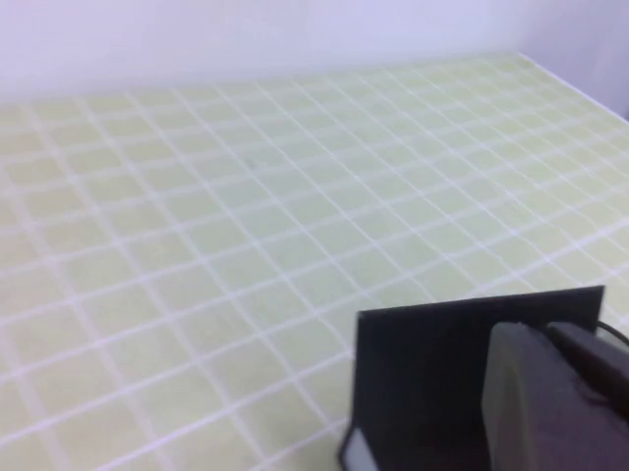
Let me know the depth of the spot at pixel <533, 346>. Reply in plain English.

The camera sees the spot at pixel <533, 346> at a depth of 9.9 centimeters.

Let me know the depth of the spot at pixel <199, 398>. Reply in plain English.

The camera sees the spot at pixel <199, 398> at a depth of 36.2 centimeters.

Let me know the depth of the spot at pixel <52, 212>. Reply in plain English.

The camera sees the spot at pixel <52, 212> at a depth of 45.1 centimeters.

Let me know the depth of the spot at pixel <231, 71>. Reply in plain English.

The camera sees the spot at pixel <231, 71> at a depth of 65.2 centimeters.

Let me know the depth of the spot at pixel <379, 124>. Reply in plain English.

The camera sees the spot at pixel <379, 124> at a depth of 66.9 centimeters.

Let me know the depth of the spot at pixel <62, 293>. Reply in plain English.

The camera sees the spot at pixel <62, 293> at a depth of 39.6 centimeters.

